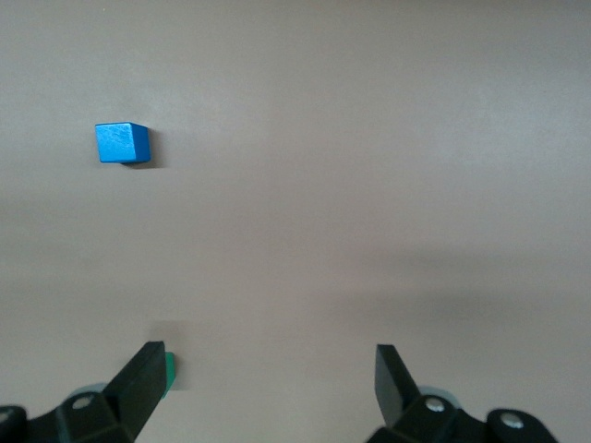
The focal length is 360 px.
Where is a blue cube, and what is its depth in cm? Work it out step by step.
Pixel: (124, 143)
Endpoints: (98, 144), (147, 141)
Size in pixels = sqrt((147 - 98)^2 + (144 - 141)^2) = 49 px
Real size: about 6.2 cm
Distance from the camera = focal length * real size / size in pixels = 360 * 6.2 / 49 = 45.6 cm
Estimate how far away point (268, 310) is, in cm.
55.3
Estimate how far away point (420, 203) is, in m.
0.528
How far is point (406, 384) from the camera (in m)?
0.117
